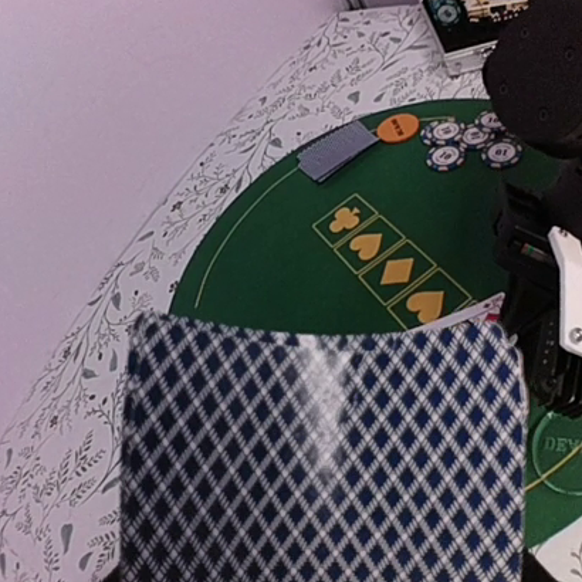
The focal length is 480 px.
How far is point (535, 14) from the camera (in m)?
0.167
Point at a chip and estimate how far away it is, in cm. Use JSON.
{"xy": [443, 158], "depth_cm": 45.8}
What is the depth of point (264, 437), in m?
0.062
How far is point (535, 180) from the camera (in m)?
0.401
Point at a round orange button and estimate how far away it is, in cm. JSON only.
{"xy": [403, 125], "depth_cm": 51.4}
